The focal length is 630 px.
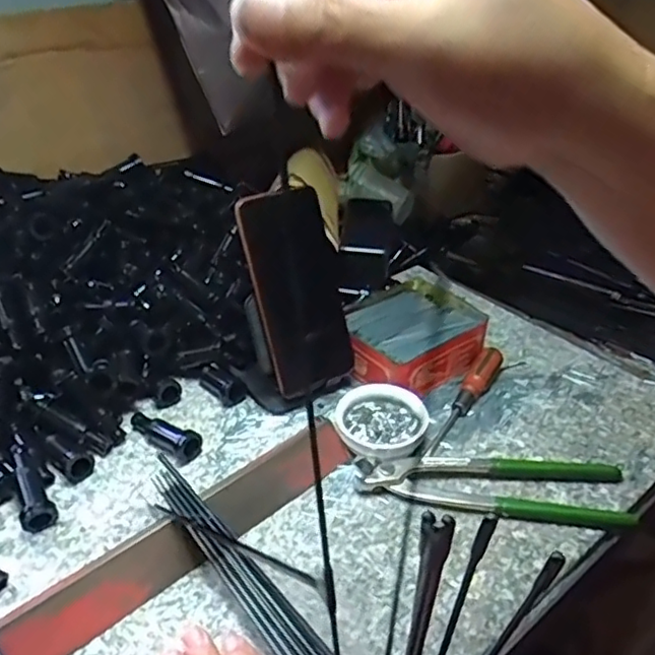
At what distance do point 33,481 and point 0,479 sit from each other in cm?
3.2

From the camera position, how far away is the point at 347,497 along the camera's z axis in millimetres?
473

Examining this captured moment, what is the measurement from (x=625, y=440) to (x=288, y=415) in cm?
28.3

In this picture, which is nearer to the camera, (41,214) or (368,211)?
(41,214)

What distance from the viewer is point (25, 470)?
1.498 ft

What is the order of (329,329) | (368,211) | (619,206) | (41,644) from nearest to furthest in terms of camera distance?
1. (619,206)
2. (41,644)
3. (329,329)
4. (368,211)

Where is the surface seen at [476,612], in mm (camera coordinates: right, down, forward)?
(94, 179, 396)

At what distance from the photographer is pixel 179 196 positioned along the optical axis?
0.731 metres

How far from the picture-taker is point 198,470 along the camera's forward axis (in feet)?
1.617

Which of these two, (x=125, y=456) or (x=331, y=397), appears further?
(x=331, y=397)

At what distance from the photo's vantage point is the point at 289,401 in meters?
0.543

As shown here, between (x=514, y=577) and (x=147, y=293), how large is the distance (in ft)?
1.307

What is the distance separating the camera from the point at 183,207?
0.722 metres

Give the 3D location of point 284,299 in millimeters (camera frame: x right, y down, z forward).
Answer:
(-45, -30, 666)

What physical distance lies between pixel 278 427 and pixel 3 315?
253 millimetres

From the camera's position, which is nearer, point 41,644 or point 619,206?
point 619,206

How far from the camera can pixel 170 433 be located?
506 millimetres

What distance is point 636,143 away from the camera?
204 millimetres

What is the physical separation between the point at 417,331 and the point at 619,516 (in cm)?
23.7

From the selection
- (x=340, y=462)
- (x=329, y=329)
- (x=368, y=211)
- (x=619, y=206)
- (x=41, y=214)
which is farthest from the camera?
(x=368, y=211)

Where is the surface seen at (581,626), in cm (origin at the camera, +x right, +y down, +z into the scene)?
(34.8, 41.0, 86.6)

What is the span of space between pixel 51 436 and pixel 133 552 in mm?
150

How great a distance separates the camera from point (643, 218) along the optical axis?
0.237 meters
